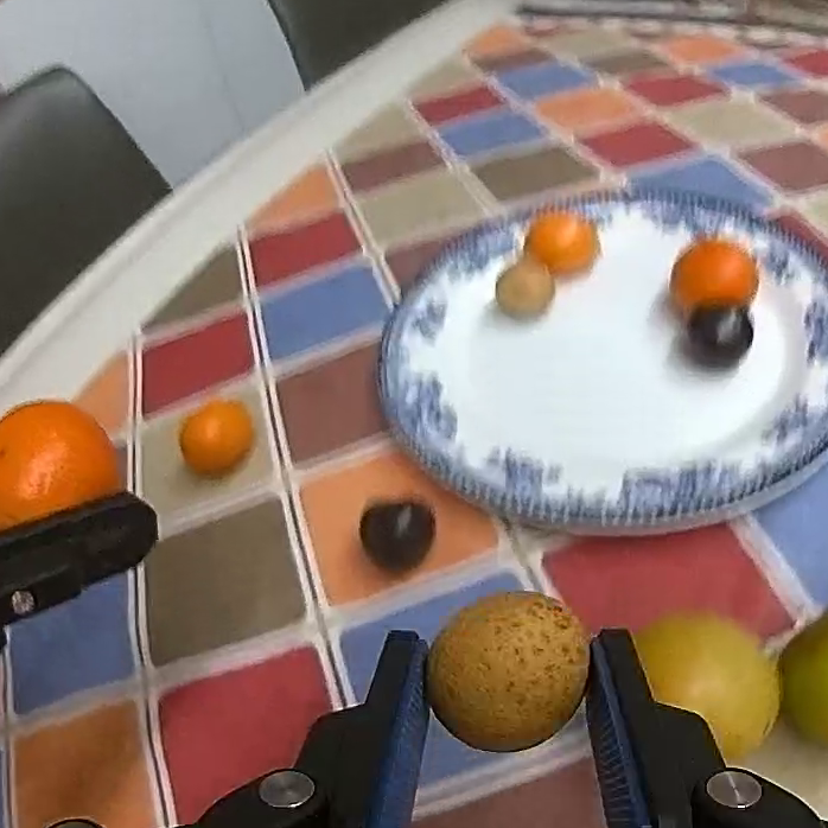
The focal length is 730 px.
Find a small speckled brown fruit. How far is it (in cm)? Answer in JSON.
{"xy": [509, 668], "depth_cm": 10.7}
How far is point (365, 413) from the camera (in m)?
0.322
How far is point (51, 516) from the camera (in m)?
0.127
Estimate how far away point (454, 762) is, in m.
0.215
